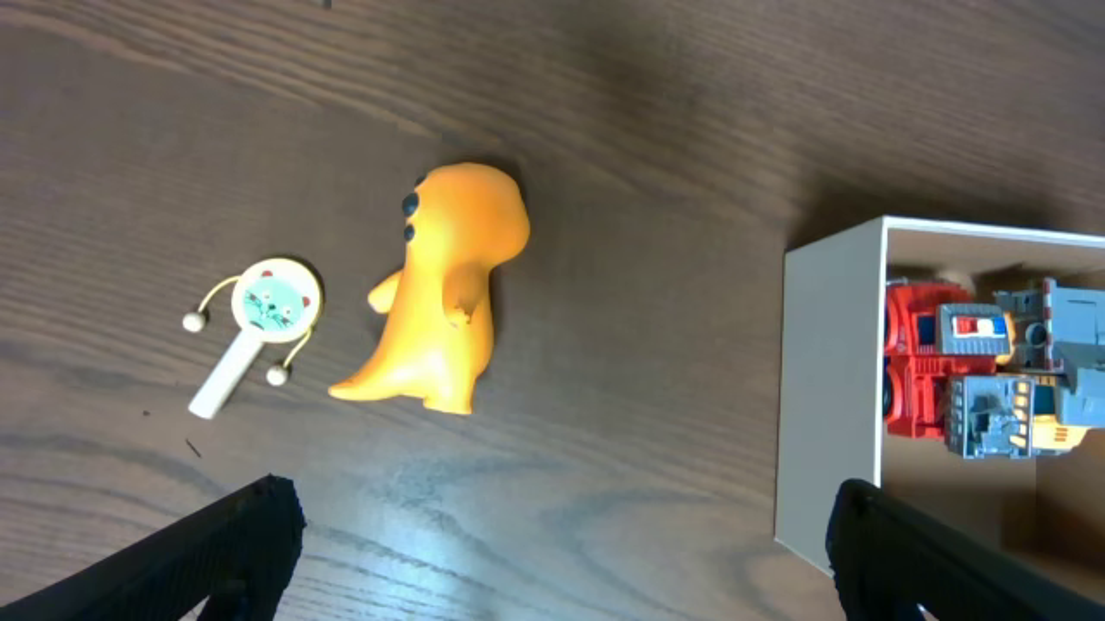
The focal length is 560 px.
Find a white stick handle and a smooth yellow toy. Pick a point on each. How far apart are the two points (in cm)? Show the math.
White stick handle: at (244, 351), depth ~ 32.7 cm
Smooth yellow toy: at (467, 232), depth ~ 29.4 cm
Gap in the image plane ~ 15.1 cm
Depth gap = 32.7 - 29.4 = 3.3 cm
Total distance = sqrt(gap in the image plane**2 + depth gap**2) = sqrt(15.1**2 + 3.3**2) = 15.5 cm
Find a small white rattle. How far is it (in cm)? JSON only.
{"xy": [278, 290], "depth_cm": 33.3}
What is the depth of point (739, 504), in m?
0.356
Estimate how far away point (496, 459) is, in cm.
34.5
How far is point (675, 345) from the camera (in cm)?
36.0
